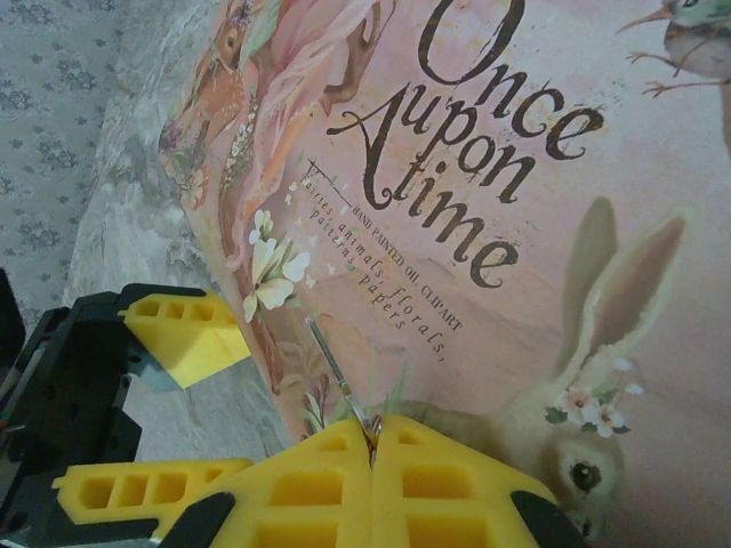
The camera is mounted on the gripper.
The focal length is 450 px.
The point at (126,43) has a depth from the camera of 580 mm.
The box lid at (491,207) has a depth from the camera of 92 mm.
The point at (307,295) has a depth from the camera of 127 mm.
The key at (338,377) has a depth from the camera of 110 mm.
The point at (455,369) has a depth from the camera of 92 mm.
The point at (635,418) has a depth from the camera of 69 mm.
